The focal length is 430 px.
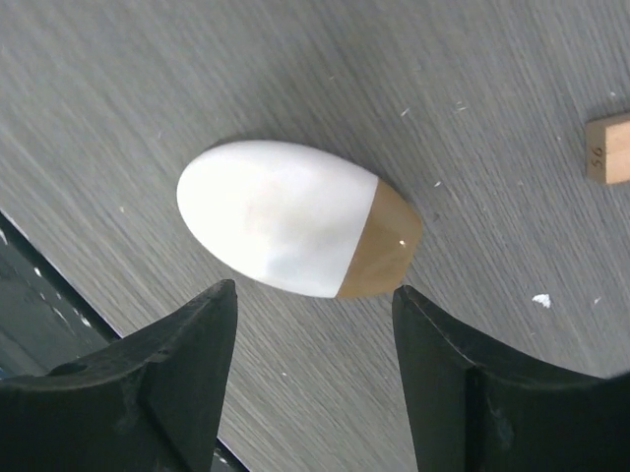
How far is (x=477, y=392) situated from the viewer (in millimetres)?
68

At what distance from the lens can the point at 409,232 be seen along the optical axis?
0.177m

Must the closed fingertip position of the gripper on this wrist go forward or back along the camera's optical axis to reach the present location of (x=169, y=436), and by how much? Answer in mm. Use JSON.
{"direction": "back", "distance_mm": 66}

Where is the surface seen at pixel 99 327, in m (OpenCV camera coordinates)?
(-0.108, 0.046, 0.213)

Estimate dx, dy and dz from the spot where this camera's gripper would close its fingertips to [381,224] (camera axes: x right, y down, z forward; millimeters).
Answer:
(27, -24, 21)

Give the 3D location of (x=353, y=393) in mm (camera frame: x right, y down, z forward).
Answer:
(21, 86, 229)

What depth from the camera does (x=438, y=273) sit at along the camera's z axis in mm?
202

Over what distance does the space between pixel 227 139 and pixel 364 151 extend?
0.058m

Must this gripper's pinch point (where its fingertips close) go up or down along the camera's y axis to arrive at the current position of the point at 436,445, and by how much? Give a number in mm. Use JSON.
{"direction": "down", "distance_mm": 26}

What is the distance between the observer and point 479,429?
2.65 inches

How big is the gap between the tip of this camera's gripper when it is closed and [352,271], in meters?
0.031

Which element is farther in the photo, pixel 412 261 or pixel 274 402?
pixel 274 402

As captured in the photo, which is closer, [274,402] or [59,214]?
[59,214]

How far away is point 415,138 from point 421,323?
99mm

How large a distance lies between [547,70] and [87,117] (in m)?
0.188

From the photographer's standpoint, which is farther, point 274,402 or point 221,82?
point 274,402

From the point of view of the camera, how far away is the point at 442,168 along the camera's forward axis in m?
0.183

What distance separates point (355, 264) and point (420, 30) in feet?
0.309

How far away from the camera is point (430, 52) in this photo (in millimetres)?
166

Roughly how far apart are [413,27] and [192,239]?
0.129 metres

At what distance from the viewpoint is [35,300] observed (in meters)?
0.207

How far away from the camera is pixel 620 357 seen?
22.0cm

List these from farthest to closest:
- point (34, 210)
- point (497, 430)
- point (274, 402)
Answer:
point (274, 402)
point (34, 210)
point (497, 430)

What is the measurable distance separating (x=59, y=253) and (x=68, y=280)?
15mm

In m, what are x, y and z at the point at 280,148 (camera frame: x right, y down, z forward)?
(-0.014, -0.035, 0.170)

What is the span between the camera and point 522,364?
0.076 metres

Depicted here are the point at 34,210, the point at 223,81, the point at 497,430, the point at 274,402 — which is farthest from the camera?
the point at 274,402
